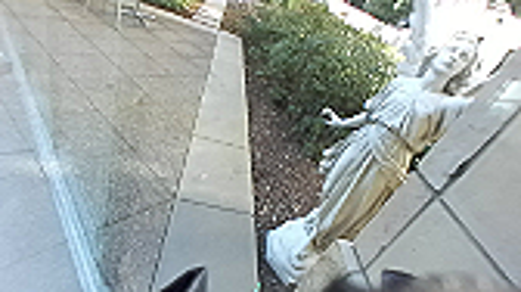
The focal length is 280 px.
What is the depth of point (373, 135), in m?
0.996
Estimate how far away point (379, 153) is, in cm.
97.4
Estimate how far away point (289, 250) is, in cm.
129.0
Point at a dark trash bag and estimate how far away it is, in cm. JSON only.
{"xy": [193, 274], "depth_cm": 13.3}
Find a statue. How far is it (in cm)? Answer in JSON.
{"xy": [410, 113], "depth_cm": 91.9}
